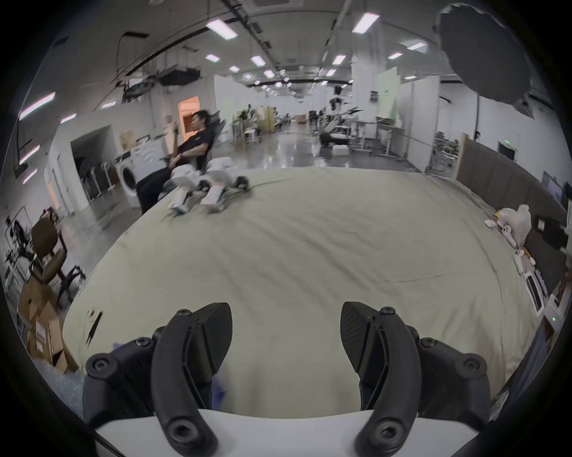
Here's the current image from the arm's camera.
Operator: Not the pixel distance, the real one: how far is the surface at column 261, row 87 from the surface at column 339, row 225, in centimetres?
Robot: My estimate is 713.2 cm.
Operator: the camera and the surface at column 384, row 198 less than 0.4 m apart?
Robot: no
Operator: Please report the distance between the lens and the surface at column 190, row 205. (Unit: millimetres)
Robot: Somewhere near 692 mm.
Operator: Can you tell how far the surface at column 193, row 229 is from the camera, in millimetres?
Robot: About 529 mm from the camera.
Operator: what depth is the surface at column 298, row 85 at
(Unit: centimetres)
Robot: 489.4 cm from the camera.
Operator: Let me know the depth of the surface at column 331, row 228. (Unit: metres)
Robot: 0.490 m from the camera.
